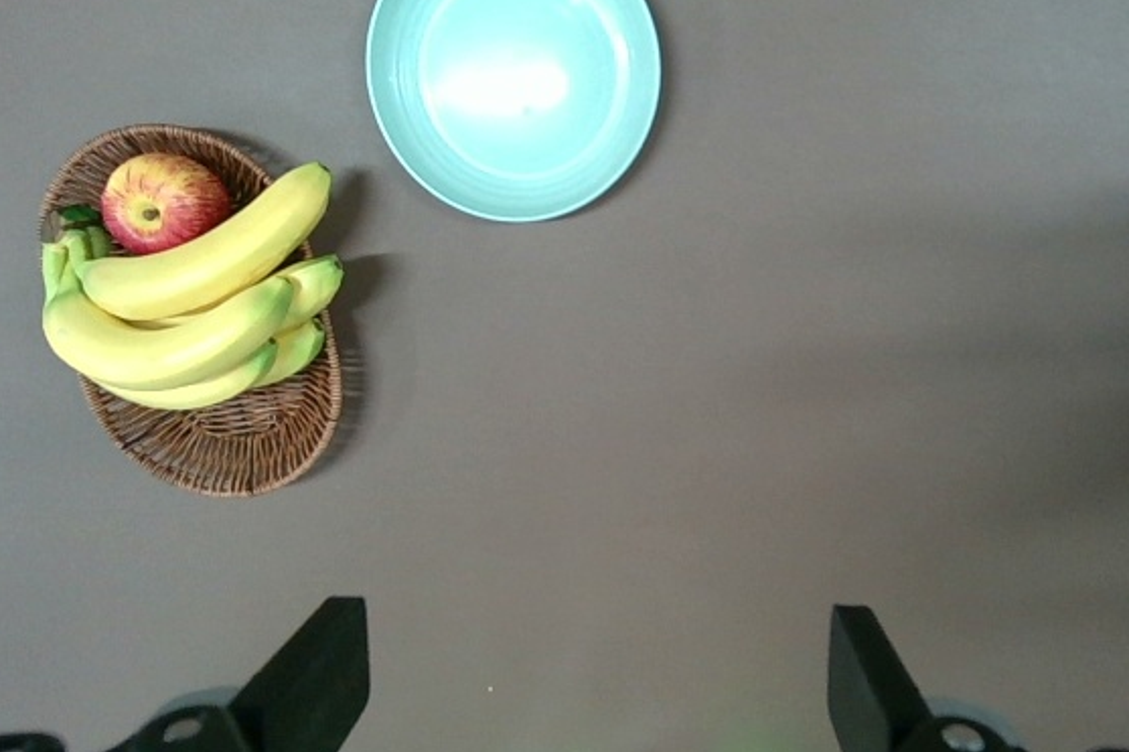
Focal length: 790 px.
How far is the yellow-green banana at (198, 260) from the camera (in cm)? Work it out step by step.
Actual span ≈ 16.1 cm
Edge pixels: (97, 305), (327, 204)
Span in pixels = √((327 − 97)² + (305 − 204)²) = 251 px
Distance = focal length × actual span ÷ span in pixels = 790 × 16.1 ÷ 251 = 50.7 cm
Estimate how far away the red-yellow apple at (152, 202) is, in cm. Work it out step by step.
Actual span ≈ 7.6 cm
Edge pixels: (105, 226), (214, 172)
Span in pixels = √((214 − 105)² + (226 − 172)²) = 122 px
Distance = focal length × actual span ÷ span in pixels = 790 × 7.6 ÷ 122 = 49.2 cm
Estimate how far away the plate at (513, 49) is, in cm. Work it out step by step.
Actual span ≈ 19.6 cm
Edge pixels: (367, 64), (659, 64)
Span in pixels = 659 − 367 = 292 px
Distance = focal length × actual span ÷ span in pixels = 790 × 19.6 ÷ 292 = 53.0 cm
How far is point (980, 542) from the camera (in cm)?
61.6
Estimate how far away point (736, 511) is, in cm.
62.1
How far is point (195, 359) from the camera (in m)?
0.498
